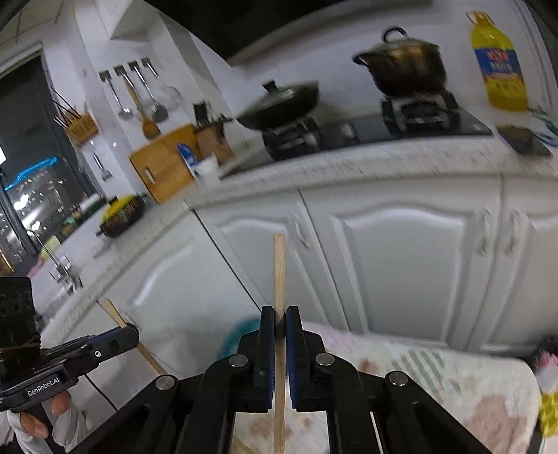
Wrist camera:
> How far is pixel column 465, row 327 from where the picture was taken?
Estimated at 488 mm.
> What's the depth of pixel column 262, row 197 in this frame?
612 mm, roughly.
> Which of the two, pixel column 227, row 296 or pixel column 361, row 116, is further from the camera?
Pixel column 227, row 296.
